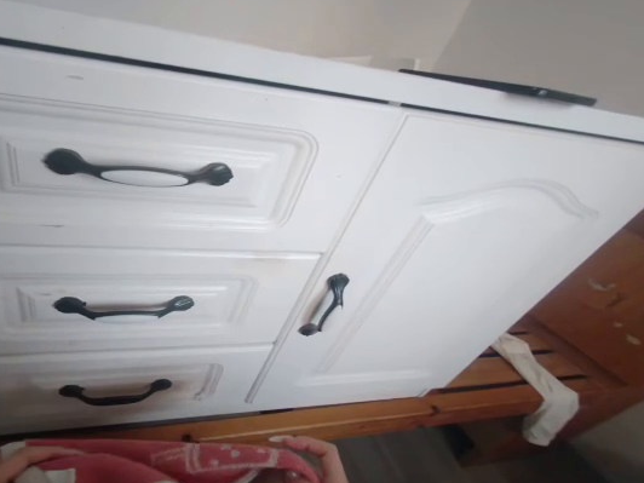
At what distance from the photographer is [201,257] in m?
0.36

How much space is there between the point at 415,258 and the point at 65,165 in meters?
0.40

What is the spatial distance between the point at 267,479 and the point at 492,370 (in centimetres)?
86.6

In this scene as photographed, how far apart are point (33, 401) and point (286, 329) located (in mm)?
366

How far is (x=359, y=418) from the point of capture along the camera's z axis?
2.646 feet

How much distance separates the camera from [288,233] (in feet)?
1.24

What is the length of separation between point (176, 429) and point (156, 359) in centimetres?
29.5

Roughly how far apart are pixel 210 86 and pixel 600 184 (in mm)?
458

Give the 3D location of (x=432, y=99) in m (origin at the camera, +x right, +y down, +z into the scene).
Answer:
(0.082, -0.148, 0.312)

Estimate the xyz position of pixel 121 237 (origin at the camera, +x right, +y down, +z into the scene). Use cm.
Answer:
(-17.8, -0.4, 30.6)

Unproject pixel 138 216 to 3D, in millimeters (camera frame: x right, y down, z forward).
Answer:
(-157, -28, 297)

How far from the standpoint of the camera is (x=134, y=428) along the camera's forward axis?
25.18 inches

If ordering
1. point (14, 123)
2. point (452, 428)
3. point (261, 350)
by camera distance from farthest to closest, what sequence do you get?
point (452, 428), point (261, 350), point (14, 123)

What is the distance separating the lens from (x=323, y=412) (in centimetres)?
80.4

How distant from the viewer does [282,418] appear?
0.76 m

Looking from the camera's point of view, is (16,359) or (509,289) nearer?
(16,359)

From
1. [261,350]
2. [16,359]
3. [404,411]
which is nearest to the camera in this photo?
[16,359]

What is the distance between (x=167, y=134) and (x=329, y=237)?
0.21 metres

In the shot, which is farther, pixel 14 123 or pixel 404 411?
pixel 404 411

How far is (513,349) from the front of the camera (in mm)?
1183

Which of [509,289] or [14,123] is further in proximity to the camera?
[509,289]

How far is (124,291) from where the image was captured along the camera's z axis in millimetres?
363

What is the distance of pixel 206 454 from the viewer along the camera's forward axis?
349mm
